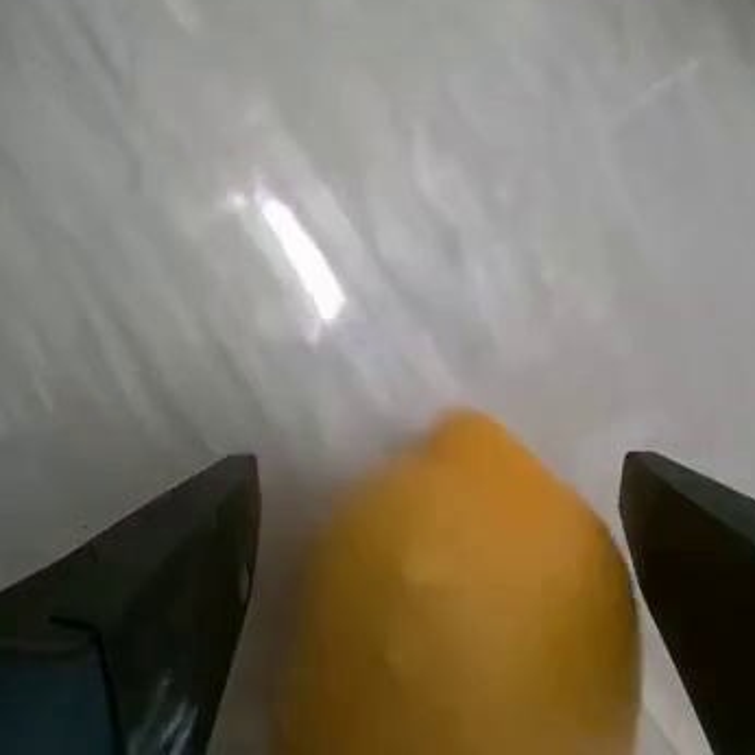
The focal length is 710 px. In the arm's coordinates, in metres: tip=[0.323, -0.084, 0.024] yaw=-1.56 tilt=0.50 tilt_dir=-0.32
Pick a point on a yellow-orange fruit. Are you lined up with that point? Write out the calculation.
Yellow-orange fruit: pixel (459, 592)
Spot straight below the gripper: (438, 486)
Offset right in the picture ~ 0.000 m
Offset up in the picture ~ -0.014 m
Picture right, in the arm's axes = (cos(yaw), sin(yaw)) = (cos(-1.56), sin(-1.56)) = (0.011, -1.000)
Picture up, in the arm's axes = (-sin(yaw), cos(yaw)) = (1.000, 0.011)
Move = offset right * picture right + offset up * picture up = 0.000 * (0.011, -1.000) + (-0.014) * (1.000, 0.011) = (-0.014, 0.000) m
Goal = tip + move = (0.323, -0.084) + (-0.014, 0.000) = (0.309, -0.084) m
Length of the move = sqrt((-0.014)**2 + 0.000**2) = 0.014 m
Lined up (within 0.02 m)? 0.014 < 0.02, so yes
